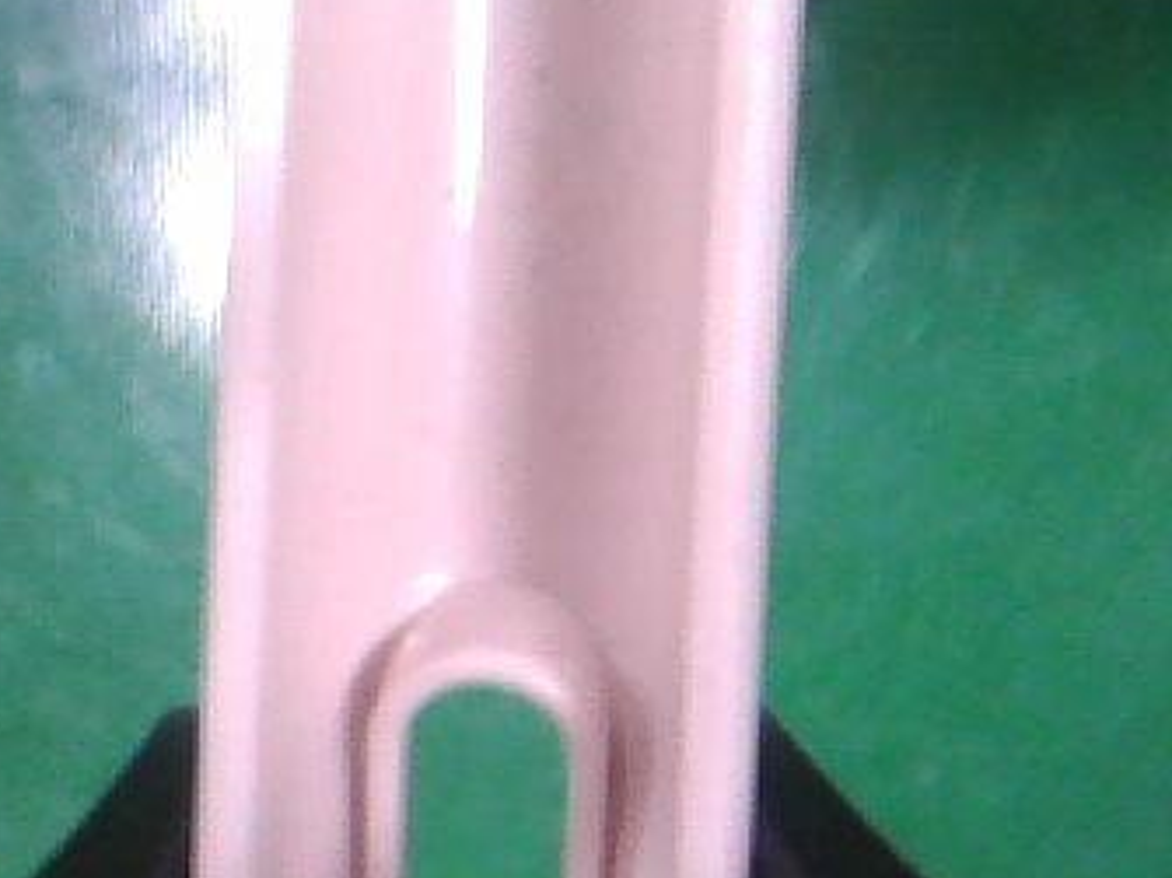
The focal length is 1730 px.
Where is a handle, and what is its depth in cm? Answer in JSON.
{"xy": [505, 323], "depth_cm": 11.2}
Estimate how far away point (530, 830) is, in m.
0.222
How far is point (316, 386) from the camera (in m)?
0.105
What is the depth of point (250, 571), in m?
0.095
